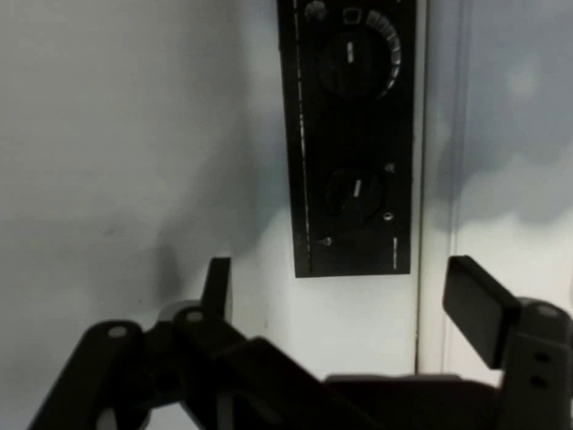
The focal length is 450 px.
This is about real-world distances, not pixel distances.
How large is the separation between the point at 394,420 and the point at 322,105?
0.122 metres

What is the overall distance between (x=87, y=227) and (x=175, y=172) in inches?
1.42

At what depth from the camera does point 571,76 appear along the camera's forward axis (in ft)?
0.570

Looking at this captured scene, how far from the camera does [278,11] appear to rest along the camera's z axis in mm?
167

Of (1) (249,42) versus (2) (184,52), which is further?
(1) (249,42)

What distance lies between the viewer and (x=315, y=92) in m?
0.175

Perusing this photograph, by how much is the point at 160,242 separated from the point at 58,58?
0.061m

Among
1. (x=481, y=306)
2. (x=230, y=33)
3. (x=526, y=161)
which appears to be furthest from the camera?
(x=526, y=161)

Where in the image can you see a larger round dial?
(352,63)

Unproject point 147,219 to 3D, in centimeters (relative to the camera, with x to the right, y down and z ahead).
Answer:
(-4.3, 0.1, 13.8)

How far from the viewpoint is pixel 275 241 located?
19.5 cm

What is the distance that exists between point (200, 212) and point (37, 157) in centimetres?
6.2

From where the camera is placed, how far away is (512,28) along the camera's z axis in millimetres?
171

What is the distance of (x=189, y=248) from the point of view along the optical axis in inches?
6.14

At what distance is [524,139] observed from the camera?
0.601ft

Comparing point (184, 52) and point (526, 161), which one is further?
point (526, 161)

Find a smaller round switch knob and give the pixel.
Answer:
[355,193]

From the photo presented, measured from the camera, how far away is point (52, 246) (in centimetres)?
11.1

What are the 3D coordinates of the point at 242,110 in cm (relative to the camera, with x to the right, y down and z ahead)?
(-1.7, -4.0, 17.3)

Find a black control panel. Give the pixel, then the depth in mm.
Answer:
(349, 134), 180 mm
